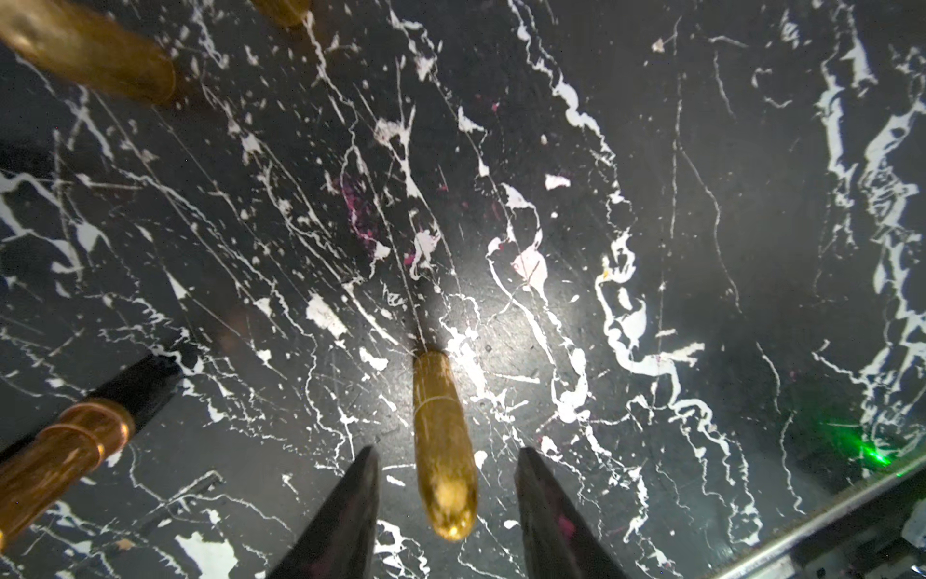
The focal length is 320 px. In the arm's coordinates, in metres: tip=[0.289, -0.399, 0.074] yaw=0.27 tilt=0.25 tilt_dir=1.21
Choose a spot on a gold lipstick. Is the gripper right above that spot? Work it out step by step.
Gold lipstick: at (444, 440)
Going straight down, the gripper lands at: (453, 465)
Error right in the picture ≈ -0.002 m
Error up in the picture ≈ 0.004 m
Picture right, in the arm's axes = (cos(yaw), sin(yaw)) = (cos(0.27), sin(0.27)) = (0.964, 0.267)
Picture up, in the arm's axes = (-sin(yaw), cos(yaw)) = (-0.267, 0.964)
Move = error right * picture right + error up * picture up = -0.002 * (0.964, 0.267) + 0.004 * (-0.267, 0.964) = (-0.003, 0.003) m
New position = tip + move = (0.289, -0.399) + (-0.003, 0.003) = (0.286, -0.396) m
Length of the move = sqrt((-0.003)^2 + 0.003^2) = 0.004 m
Lined up (within 0.02 m)? 0.004 < 0.02, so yes
